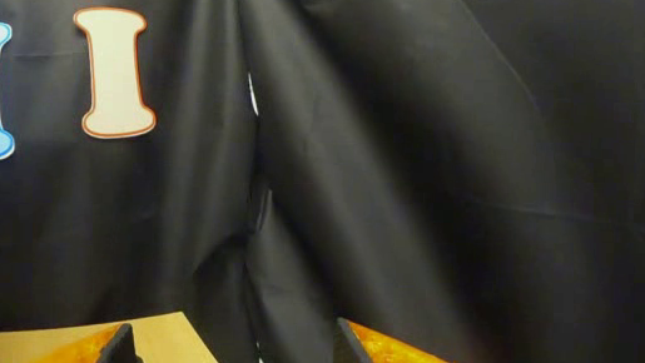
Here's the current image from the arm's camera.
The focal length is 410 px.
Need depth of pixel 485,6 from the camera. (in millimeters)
526 mm
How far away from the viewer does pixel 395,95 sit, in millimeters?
647 mm
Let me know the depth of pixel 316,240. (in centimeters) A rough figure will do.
76 cm
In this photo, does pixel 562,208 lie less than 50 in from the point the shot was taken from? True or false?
True
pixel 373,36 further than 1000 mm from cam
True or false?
False
